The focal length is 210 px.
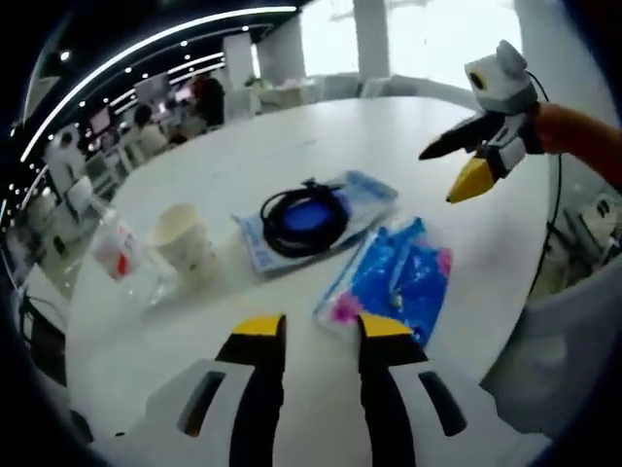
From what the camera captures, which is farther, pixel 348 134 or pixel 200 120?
pixel 200 120

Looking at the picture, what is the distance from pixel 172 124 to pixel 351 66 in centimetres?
292.2

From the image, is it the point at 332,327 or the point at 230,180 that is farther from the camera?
the point at 230,180

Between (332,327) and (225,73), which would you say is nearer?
(332,327)

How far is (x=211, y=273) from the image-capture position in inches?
8.62

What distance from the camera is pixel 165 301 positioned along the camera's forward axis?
0.644 ft

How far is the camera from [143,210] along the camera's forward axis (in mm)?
372

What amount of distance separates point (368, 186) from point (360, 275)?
0.502ft

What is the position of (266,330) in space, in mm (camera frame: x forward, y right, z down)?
(86, -25, 47)

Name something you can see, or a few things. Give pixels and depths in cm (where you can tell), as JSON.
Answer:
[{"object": "red label", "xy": [117, 258]}, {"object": "clear blue-printed bag", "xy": [364, 195]}, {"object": "black coiled cable", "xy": [303, 216]}, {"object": "paper cup", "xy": [185, 238], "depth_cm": 17.0}, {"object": "round white table", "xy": [321, 136], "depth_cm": 54.8}]

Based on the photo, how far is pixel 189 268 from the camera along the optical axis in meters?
0.190

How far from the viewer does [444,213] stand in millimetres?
271

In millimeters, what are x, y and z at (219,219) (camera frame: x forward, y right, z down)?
(307, -162, -15)

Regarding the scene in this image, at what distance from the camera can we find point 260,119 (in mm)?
877

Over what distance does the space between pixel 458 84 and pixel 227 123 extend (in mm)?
2573

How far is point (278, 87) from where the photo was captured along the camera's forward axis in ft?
9.120

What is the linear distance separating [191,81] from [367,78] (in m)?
4.354

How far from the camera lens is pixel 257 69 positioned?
4182mm
